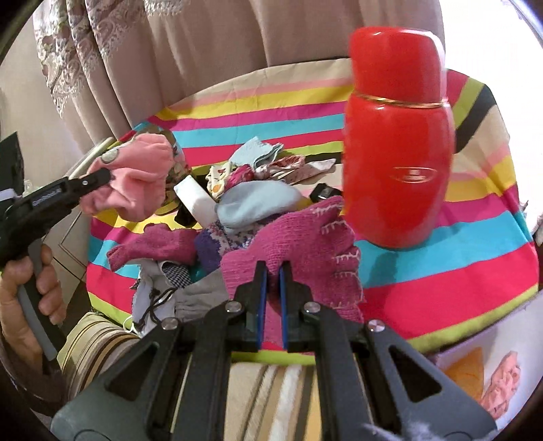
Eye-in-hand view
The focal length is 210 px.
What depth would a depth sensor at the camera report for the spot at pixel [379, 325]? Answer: 0.064 meters
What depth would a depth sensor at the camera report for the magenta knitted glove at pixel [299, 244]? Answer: 0.126 meters
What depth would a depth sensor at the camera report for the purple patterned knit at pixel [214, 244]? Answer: 0.255 meters
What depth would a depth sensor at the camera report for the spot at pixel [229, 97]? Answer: 0.544 meters
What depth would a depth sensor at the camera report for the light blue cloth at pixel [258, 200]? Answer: 0.274 meters
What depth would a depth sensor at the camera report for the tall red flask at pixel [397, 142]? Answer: 0.141 meters
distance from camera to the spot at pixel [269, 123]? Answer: 0.537 meters
